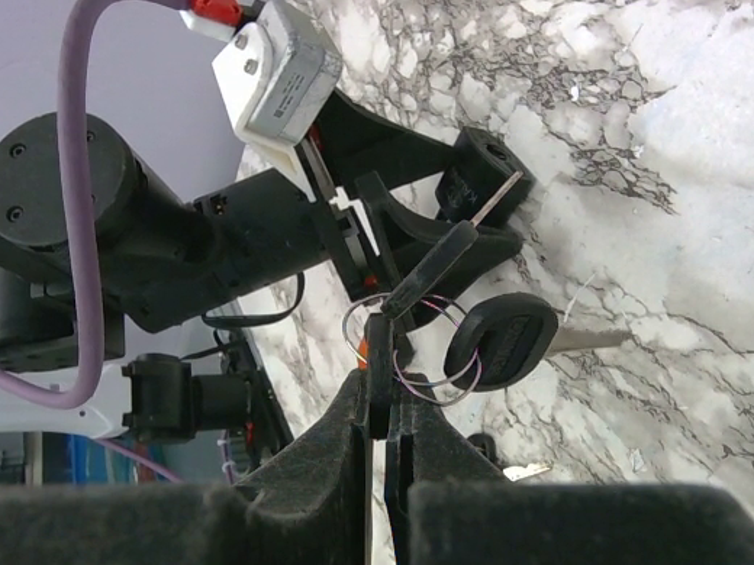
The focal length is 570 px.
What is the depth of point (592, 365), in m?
0.289
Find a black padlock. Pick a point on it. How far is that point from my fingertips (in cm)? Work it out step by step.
Where the fingertips would meet: pixel (388, 380), depth ≈ 14.9 cm
Black padlock: pixel (485, 165), depth ≈ 31.7 cm
Ahead = object depth − fingertip depth = 31.7 − 14.9 = 16.8 cm
Right of the fingertips ≈ 4.6 cm
Down from the fingertips ≈ -9.8 cm
Distance = √(ahead² + right² + down²) = √(16.8² + 4.6² + (-9.8)²) = 20.0 cm
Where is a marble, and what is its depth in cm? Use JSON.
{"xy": [683, 103], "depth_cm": 25.5}
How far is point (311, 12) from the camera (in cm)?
57.6
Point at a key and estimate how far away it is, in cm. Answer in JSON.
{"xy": [461, 235], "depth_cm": 14.2}
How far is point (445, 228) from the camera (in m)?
0.284
